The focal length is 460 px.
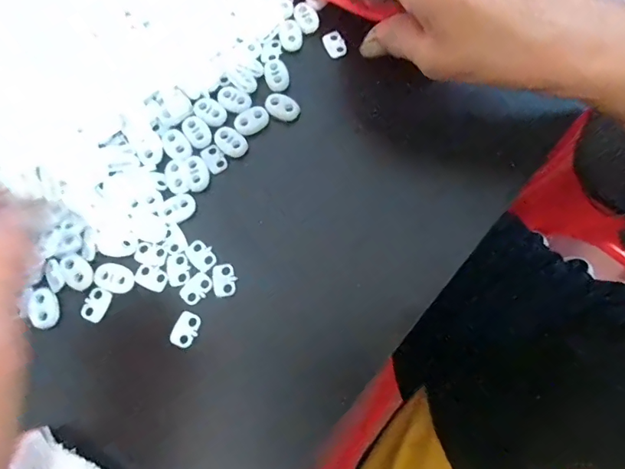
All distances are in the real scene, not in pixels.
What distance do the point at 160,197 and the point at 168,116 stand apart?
0.052 meters

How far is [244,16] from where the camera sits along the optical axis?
31.2 centimetres

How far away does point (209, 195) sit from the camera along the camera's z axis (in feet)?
0.935

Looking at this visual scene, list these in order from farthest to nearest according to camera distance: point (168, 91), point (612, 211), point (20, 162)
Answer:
point (612, 211), point (168, 91), point (20, 162)

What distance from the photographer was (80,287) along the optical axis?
0.865ft

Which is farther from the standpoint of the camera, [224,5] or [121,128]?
[224,5]

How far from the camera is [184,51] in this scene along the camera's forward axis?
29.7 centimetres

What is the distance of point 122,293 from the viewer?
26.4cm

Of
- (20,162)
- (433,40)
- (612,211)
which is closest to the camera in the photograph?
(433,40)

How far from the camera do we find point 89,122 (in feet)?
0.910

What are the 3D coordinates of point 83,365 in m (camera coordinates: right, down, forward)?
(-0.128, 0.073, 0.258)

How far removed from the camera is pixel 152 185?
0.924 feet

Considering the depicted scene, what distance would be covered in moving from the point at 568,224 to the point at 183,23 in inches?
21.45

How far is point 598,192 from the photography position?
1.805ft

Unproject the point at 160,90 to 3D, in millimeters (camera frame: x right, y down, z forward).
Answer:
(-95, -90, 289)

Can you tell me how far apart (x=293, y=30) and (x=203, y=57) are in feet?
0.208

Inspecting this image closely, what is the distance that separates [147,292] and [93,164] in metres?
0.083

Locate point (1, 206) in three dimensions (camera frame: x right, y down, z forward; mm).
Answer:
(-119, -11, 177)

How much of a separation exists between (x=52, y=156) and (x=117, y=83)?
0.059m

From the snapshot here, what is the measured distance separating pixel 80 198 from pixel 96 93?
65mm

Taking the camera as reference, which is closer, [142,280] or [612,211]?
[142,280]

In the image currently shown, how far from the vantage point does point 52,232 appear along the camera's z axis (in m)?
0.266
